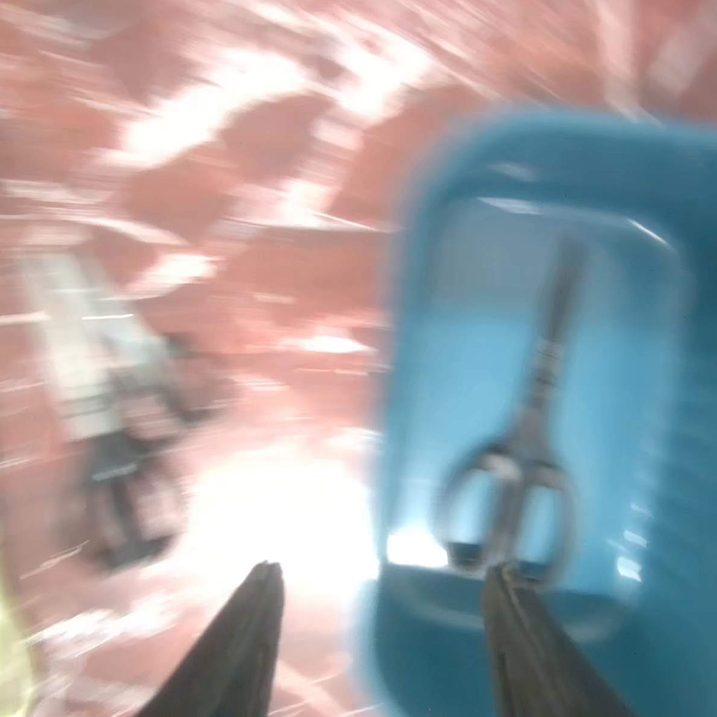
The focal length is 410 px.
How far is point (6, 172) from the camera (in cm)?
22.7
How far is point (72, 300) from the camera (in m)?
0.230
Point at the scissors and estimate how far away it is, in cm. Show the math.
Location: (103, 358)
Opposite edges: (96, 284), (144, 560)
Size in the image = √((144 − 96)² + (560 − 284)²) = 280 px
Physical size ≈ 15.2 cm
Depth = focal length × physical size / size in the image = 410 × 15.2 / 280 = 22.3 cm
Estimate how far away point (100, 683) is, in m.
0.244
